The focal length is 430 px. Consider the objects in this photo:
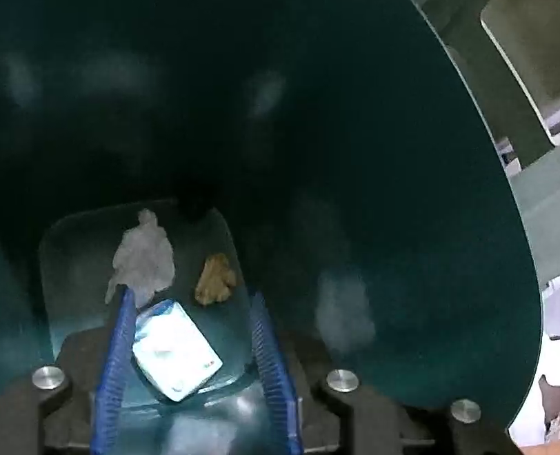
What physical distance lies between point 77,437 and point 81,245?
0.305 metres

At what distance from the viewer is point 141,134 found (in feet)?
0.880

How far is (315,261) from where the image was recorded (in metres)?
0.295

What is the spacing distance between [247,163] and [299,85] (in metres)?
0.101

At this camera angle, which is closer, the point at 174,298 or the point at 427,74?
the point at 427,74

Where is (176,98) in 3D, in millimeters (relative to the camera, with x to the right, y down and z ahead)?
(-62, -78, 243)

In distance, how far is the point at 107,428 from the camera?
0.243ft

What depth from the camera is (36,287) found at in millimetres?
294

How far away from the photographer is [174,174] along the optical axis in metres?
0.340

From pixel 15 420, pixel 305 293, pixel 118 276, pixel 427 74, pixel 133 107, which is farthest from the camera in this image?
pixel 118 276

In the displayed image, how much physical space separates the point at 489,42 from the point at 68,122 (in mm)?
475

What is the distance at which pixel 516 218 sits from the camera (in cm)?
15.3

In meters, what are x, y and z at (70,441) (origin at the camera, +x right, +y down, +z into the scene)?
(-0.035, 0.040, 0.063)

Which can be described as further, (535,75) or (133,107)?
(535,75)

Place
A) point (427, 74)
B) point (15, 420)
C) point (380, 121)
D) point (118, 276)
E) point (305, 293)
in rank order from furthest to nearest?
point (118, 276), point (305, 293), point (380, 121), point (427, 74), point (15, 420)

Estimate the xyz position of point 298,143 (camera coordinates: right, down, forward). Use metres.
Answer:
(0.013, -0.055, 0.277)

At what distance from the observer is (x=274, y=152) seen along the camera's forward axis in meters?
0.301

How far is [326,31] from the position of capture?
0.207m

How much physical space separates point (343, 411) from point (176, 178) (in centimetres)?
29.9

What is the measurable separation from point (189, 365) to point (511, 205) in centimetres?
27.7

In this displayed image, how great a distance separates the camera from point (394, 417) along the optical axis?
0.241 ft

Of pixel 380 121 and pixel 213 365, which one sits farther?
pixel 213 365

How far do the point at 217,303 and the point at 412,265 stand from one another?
0.684 feet
